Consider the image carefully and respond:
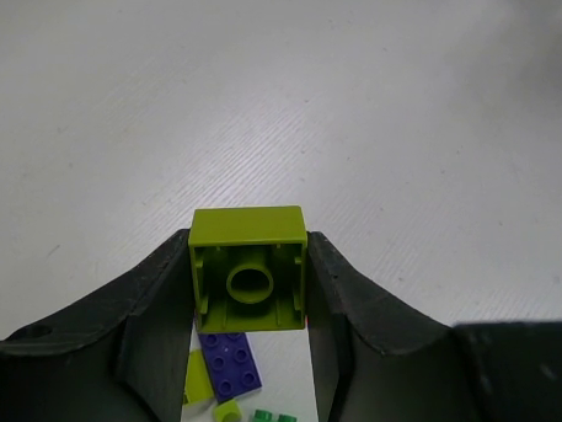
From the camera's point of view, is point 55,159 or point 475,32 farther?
point 475,32

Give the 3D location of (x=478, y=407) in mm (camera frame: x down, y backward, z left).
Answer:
(14, -35, -14)

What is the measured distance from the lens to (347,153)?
40.7 centimetres

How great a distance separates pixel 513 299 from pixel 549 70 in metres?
0.240

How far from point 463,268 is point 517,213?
75 mm

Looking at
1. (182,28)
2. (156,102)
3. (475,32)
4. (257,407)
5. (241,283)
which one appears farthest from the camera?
(475,32)

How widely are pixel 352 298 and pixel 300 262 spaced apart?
4.1 centimetres

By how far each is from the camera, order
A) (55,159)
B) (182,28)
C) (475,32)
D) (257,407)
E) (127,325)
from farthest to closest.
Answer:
1. (475,32)
2. (182,28)
3. (55,159)
4. (257,407)
5. (127,325)

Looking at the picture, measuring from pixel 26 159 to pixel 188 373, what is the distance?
206 mm

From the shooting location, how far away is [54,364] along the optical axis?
50mm

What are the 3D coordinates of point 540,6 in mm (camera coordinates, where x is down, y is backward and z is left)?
(-215, -501, -274)

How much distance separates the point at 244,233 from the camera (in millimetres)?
132

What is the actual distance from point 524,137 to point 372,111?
0.471 feet

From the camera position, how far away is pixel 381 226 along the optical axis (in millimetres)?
389

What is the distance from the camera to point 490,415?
0.034 meters

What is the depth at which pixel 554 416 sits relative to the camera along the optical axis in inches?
1.23

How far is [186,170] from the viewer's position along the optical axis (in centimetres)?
38.1

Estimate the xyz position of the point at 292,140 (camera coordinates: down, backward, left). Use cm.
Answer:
(-5.9, -40.3, -0.9)

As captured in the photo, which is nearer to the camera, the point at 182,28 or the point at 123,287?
the point at 123,287

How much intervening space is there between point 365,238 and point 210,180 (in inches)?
5.15

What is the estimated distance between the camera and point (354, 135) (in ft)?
1.357

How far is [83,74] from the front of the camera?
0.397m

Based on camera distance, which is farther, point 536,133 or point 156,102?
point 536,133
